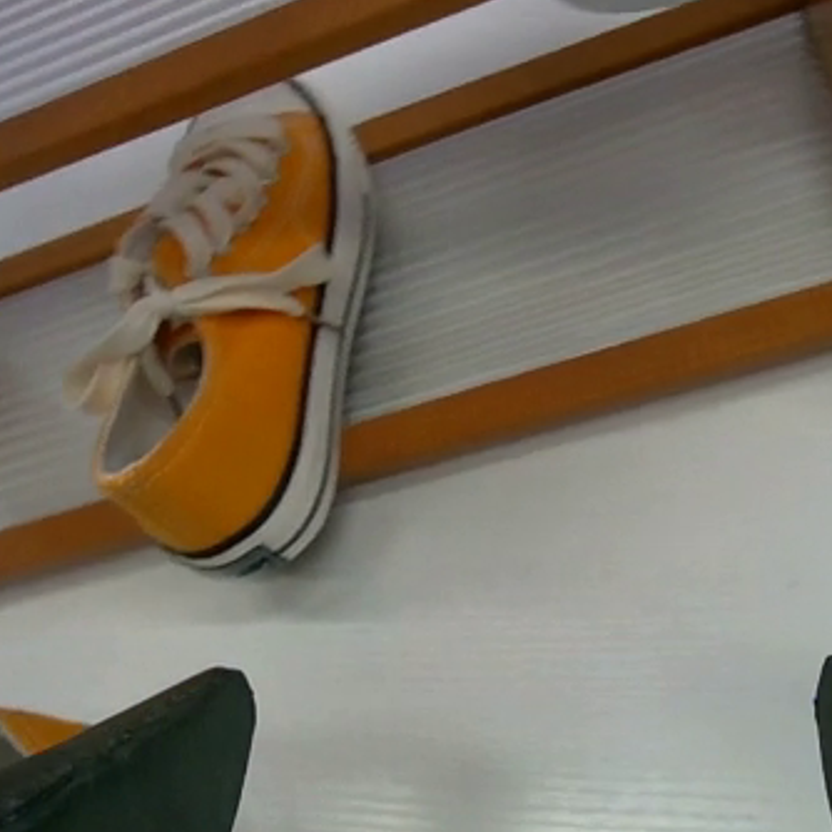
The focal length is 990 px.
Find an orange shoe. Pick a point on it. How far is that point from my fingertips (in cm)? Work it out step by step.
Where the fingertips would meet: at (530, 690), depth ≈ 14.9 cm
Orange shoe: at (215, 382), depth ≈ 33.1 cm
Forward = object depth − fingertip depth = 33.1 − 14.9 = 18.2 cm
Right of the fingertips ≈ -11.3 cm
Down from the fingertips ≈ -8.0 cm
Total distance = √(forward² + right² + down²) = √(18.2² + (-11.3)² + (-8.0)²) = 22.9 cm
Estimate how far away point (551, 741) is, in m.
0.33
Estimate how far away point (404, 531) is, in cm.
38.0
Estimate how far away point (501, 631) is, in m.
0.35
